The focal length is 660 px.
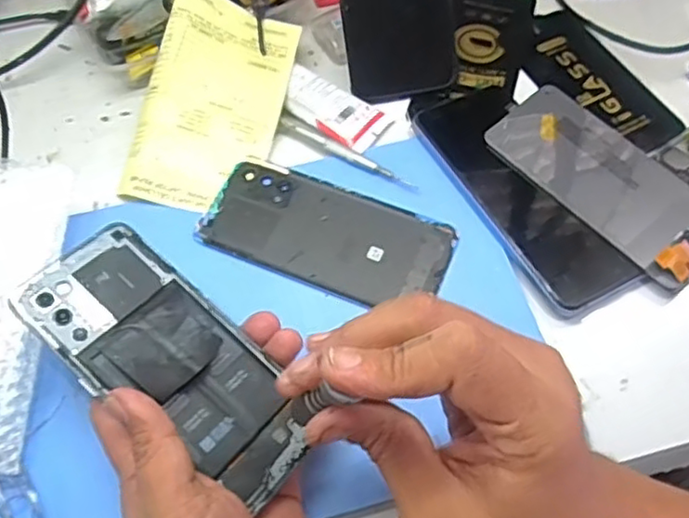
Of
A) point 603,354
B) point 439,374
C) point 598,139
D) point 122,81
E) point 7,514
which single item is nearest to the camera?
point 439,374

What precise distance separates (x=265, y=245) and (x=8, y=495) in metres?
0.19

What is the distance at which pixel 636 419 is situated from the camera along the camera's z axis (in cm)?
36.6

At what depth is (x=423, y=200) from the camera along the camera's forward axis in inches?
16.75

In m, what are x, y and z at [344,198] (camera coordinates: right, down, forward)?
(0.000, -0.039, 0.424)

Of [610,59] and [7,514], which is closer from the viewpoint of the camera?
[7,514]

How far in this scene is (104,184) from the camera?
1.464 feet

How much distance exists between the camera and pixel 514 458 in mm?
223

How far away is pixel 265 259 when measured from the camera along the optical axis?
0.41 m

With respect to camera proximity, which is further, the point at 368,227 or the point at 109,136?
the point at 109,136

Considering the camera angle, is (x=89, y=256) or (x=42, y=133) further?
(x=42, y=133)

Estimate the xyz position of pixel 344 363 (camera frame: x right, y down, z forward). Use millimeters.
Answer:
(0, 35, 221)

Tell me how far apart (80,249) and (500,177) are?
0.26 metres

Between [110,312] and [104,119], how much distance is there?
0.666ft

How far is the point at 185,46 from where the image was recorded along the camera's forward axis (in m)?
0.44

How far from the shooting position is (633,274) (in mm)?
395

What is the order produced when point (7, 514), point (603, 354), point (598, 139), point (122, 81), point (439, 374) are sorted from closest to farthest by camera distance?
point (439, 374) < point (7, 514) < point (603, 354) < point (598, 139) < point (122, 81)

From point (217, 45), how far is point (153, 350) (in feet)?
0.76

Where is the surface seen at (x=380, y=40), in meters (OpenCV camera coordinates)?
(0.025, -0.153, 0.462)

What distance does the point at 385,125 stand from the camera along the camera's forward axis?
1.526 feet

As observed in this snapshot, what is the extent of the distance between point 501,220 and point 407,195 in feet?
0.20

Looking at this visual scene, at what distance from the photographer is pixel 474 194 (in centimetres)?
41.8

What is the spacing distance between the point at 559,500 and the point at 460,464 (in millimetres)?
36
